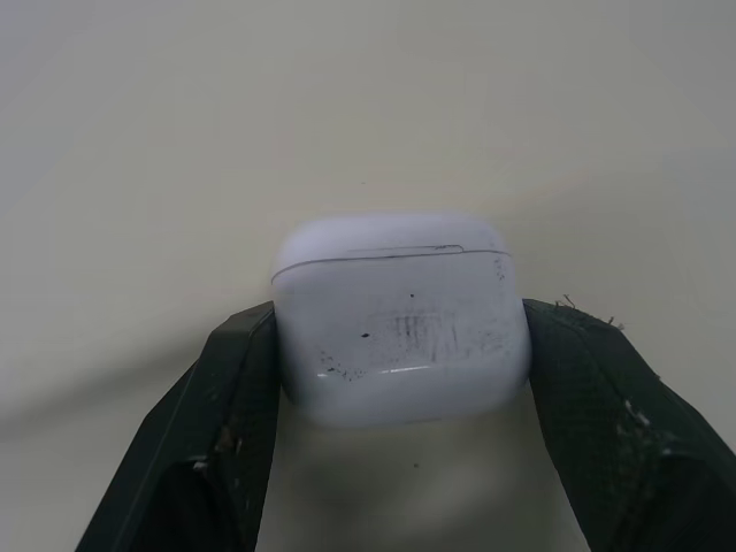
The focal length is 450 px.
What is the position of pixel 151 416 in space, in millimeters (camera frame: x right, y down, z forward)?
(-32, 20, 65)

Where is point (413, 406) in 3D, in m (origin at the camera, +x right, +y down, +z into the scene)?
(0.008, 0.024, 0.083)

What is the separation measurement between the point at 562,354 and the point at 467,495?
0.123ft

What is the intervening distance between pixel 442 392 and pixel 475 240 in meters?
0.03

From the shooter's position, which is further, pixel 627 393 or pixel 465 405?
pixel 465 405

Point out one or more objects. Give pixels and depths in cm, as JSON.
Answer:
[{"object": "white earbud case", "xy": [397, 316], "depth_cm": 8.5}]

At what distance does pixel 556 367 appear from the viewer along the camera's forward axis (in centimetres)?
8.1

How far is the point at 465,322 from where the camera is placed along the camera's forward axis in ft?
0.28

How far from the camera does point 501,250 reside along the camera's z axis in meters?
0.09

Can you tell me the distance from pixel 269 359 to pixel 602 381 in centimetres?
5.6

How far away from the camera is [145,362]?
9.7 centimetres

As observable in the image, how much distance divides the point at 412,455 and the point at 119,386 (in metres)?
0.06

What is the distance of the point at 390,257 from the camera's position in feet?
0.29

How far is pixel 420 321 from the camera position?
0.278 feet

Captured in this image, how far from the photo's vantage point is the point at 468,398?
0.278 feet

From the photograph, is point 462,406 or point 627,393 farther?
point 462,406

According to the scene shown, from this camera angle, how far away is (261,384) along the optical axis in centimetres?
7.8
